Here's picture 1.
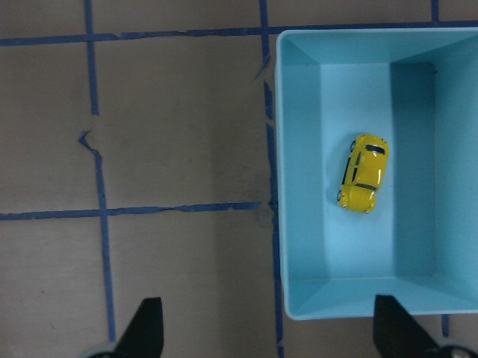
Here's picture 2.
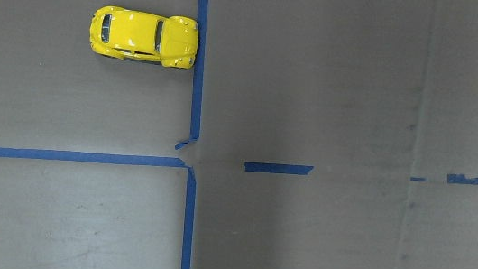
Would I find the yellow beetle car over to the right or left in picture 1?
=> right
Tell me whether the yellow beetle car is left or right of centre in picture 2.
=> left
